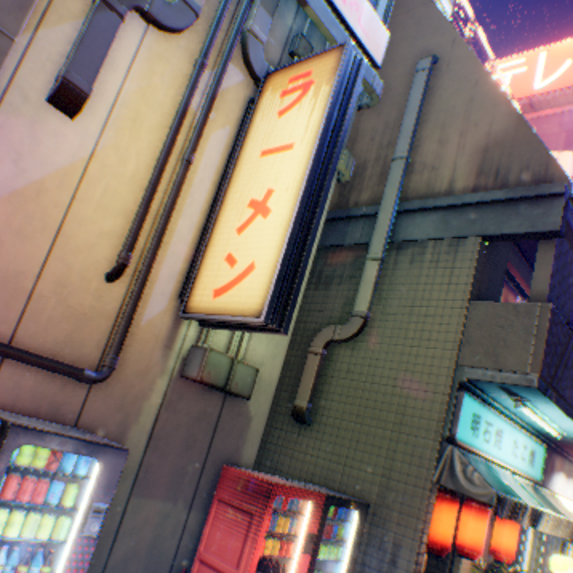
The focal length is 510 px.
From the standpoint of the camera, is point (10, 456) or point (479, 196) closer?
point (10, 456)

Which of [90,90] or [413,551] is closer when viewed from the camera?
[90,90]

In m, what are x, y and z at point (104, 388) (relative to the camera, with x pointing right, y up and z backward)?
(-1.95, -1.10, -5.43)

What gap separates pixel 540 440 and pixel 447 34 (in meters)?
8.57

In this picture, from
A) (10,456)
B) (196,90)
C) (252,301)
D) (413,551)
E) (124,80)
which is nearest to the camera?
(10,456)

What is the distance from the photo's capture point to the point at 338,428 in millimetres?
8487

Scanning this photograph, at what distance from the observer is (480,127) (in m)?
9.23

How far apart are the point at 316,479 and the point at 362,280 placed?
11.5ft

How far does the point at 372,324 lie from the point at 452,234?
2009 millimetres

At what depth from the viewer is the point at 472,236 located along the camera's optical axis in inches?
329

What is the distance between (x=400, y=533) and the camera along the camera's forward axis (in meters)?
7.12

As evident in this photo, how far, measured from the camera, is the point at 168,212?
228 inches

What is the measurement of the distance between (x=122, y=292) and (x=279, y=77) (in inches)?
130

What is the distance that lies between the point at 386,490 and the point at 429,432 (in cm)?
108

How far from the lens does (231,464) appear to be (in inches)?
265

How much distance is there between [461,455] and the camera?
714 centimetres

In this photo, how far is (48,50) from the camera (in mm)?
5040

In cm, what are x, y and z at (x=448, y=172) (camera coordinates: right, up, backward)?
(290, 202, -926)

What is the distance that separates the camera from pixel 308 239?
17.7 ft

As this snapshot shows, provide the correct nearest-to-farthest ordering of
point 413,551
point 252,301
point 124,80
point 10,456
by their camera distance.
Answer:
point 10,456
point 252,301
point 124,80
point 413,551

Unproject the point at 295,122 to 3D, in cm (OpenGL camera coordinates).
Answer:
(10, 185, -592)

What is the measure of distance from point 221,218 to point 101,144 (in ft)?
4.94

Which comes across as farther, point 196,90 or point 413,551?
point 413,551
